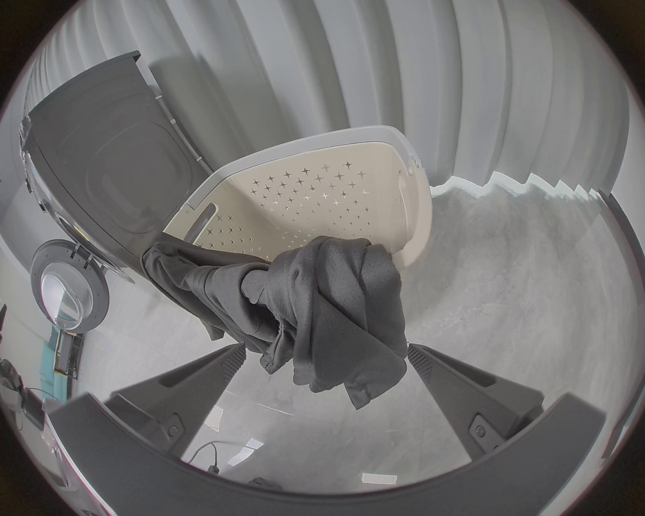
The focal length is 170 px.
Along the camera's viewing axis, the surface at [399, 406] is 27.7 cm out.
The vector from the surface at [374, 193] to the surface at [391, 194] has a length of 4.3 cm.
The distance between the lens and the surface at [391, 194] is 26.6 cm.
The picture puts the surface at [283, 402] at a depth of 34.2 cm.
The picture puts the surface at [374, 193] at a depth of 30.2 cm.
